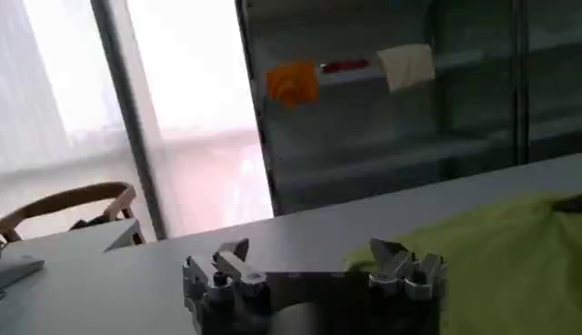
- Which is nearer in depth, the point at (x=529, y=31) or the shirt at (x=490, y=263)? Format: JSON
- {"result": "shirt at (x=490, y=263)"}
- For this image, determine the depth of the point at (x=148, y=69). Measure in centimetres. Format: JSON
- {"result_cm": 159.7}
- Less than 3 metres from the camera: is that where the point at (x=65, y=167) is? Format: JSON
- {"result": true}
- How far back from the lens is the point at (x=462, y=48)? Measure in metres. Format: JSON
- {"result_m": 1.310}
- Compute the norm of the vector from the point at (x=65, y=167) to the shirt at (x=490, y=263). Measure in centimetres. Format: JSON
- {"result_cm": 201.0}
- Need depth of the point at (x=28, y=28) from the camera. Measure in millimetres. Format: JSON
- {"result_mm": 1514}
